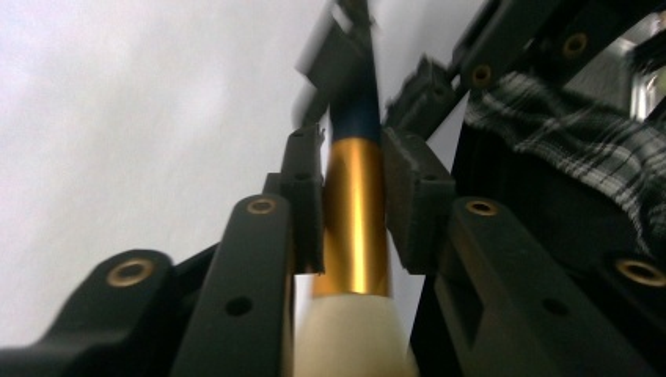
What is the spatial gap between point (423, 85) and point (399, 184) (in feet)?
0.144

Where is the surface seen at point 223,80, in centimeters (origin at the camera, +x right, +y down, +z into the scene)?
(-6.1, -6.0, 18.8)

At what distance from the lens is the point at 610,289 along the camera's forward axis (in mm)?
61

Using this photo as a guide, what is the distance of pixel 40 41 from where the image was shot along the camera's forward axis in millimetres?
177

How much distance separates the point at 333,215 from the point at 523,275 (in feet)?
0.163

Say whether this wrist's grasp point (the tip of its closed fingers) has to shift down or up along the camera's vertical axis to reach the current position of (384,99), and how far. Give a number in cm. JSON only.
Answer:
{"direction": "up", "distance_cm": 4.8}

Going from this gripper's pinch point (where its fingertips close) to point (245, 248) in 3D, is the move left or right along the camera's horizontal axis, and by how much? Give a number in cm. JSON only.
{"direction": "left", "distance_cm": 2.1}

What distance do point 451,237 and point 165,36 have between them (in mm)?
191

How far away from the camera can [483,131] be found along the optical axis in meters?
0.205

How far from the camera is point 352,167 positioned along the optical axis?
0.315ft

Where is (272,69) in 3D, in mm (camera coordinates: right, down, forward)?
(-35, -68, 195)

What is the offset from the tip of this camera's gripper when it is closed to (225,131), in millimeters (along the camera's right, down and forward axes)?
(-62, -26, 74)

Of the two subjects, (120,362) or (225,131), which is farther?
(225,131)

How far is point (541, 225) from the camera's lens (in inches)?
7.46

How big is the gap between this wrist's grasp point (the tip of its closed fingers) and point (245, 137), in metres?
0.094

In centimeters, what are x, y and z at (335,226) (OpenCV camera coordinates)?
(0.1, 1.1, 9.4)

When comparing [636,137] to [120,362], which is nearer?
[120,362]

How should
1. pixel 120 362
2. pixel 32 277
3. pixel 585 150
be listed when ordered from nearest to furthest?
pixel 120 362, pixel 32 277, pixel 585 150

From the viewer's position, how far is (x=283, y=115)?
0.622ft

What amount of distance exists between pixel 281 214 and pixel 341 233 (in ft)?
0.076

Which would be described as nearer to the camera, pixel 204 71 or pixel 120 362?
pixel 120 362

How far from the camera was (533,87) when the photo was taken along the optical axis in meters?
0.201

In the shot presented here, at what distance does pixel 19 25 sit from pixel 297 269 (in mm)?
208

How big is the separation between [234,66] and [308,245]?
5.74 inches

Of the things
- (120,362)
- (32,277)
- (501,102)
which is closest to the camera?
(120,362)

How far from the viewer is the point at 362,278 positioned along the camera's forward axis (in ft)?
0.290

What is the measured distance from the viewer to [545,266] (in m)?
0.060
